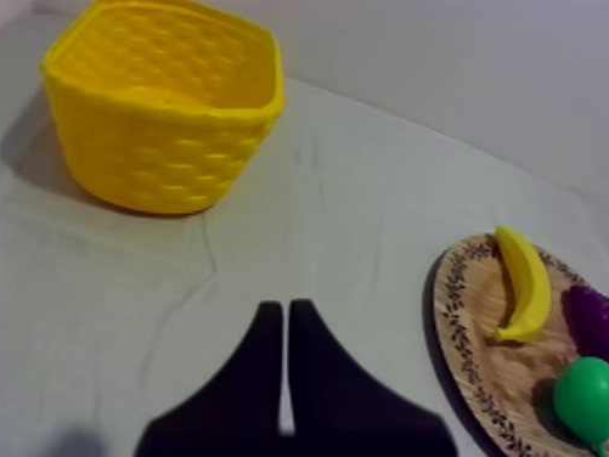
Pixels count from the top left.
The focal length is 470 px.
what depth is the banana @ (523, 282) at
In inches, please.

The banana @ (523, 282) sits about 18.1 inches away.

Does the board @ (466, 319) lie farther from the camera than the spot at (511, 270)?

No.

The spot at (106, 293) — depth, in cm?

Roughly 32.1 centimetres from the viewpoint.

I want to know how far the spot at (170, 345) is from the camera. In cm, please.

30.8 centimetres from the camera.

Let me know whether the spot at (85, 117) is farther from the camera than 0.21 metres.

Yes.

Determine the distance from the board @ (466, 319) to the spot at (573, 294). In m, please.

0.190 metres or so.

